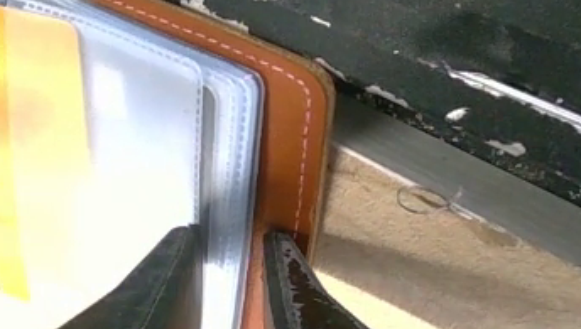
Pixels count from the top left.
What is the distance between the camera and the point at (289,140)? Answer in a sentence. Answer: The scene depth at the point at (289,140) is 13.2 centimetres.
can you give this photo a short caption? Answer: gripper reaching for a stitched brown cover with clear sleeves
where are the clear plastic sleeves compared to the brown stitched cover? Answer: on top of the brown cover
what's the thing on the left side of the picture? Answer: it looks like a brown stitched wallet or card holder with clear plastic sleeves.
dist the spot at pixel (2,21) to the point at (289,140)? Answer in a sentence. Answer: The real-world distance between the spot at pixel (2,21) and the point at (289,140) is approximately 7.1 centimetres.
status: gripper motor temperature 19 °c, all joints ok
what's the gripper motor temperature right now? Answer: the gripper motor is at 19 °c.
